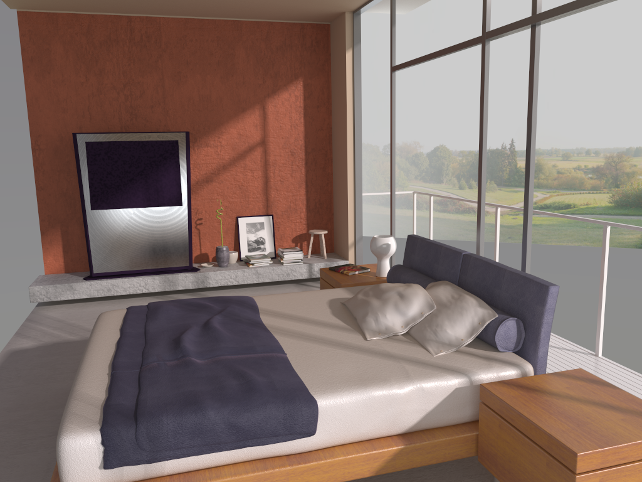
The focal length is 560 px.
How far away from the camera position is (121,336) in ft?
10.7

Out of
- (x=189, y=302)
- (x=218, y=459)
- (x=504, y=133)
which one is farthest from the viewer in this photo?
(x=504, y=133)

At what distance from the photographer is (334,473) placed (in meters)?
2.46

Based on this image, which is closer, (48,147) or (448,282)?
(448,282)

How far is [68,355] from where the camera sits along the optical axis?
181 inches

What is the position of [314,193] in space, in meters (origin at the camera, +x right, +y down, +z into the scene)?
(-0.08, -0.61, 7.15)

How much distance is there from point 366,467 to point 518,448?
0.66 meters

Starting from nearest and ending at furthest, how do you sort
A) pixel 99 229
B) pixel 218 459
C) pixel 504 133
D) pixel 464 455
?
1. pixel 218 459
2. pixel 464 455
3. pixel 99 229
4. pixel 504 133

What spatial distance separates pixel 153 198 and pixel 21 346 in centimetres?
207

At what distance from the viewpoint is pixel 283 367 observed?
9.07ft

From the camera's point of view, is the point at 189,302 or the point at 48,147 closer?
the point at 189,302

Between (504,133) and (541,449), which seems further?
(504,133)

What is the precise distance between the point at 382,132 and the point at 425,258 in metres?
20.2

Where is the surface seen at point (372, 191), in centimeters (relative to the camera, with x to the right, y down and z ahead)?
(223, -217, 2425)

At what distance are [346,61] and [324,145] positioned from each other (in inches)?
44.0

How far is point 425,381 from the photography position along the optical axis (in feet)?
8.57

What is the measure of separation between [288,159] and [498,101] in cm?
1697

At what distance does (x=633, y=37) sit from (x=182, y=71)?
18.9 meters

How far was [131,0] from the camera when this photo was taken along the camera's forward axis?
567 centimetres

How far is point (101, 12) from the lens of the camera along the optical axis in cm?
611

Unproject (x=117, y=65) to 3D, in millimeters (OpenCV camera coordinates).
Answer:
(-2292, -1974, 6265)

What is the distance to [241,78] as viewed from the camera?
667 centimetres

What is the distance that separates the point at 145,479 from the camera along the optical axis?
232cm
